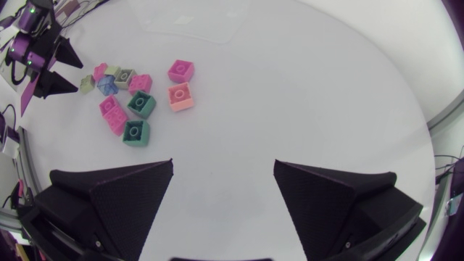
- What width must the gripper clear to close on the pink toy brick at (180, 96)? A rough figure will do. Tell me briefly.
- Just about 3 centimetres.
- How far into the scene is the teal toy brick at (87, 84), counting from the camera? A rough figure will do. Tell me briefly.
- Maybe 25 centimetres.
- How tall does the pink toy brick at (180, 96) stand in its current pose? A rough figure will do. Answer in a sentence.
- I'd say 2 centimetres.
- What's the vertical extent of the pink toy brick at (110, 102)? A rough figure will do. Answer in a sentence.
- I'd say 2 centimetres.
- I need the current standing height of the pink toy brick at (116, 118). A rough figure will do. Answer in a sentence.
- It's 2 centimetres tall.
